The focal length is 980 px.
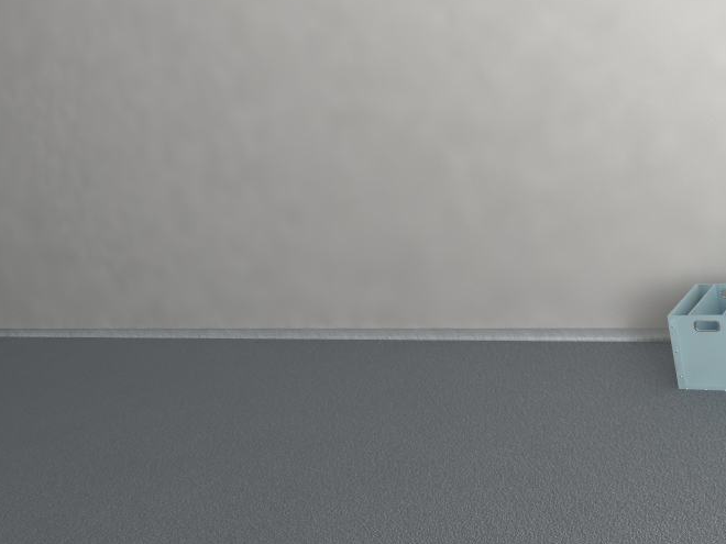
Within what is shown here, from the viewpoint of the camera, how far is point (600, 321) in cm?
288

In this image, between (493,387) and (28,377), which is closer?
(493,387)

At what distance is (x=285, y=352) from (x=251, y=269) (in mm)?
373

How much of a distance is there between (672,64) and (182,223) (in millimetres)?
1984

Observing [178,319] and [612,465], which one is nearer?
[612,465]

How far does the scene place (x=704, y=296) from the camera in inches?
97.1

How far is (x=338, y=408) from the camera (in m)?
2.81

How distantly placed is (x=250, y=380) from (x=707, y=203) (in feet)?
5.03

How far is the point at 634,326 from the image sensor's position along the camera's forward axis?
2.82 meters

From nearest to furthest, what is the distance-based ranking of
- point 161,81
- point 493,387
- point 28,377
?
1. point 493,387
2. point 161,81
3. point 28,377

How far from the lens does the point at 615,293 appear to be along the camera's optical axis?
282 cm

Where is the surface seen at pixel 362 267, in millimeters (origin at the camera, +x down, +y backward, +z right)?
(-16, -3326, -2)

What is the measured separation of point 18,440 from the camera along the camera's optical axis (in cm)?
315

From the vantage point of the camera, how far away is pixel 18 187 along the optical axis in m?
4.28

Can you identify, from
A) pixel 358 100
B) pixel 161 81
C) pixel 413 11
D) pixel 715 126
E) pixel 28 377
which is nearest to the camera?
pixel 715 126

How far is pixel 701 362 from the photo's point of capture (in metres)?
2.38

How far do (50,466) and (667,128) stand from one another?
6.51 feet

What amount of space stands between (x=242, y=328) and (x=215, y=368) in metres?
0.35

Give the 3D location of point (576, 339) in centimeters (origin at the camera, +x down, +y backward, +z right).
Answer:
(20, -291, 64)

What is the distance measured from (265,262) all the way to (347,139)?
63 cm

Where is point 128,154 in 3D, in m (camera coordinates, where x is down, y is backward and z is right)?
(-0.46, -3.81, -0.92)

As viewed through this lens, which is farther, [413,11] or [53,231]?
[53,231]

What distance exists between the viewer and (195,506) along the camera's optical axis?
2.39 m
